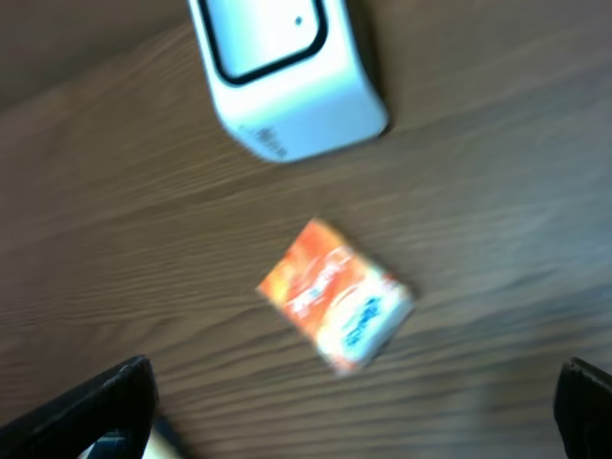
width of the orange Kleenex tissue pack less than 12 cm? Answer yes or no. Yes
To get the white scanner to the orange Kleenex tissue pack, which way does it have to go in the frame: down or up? Down
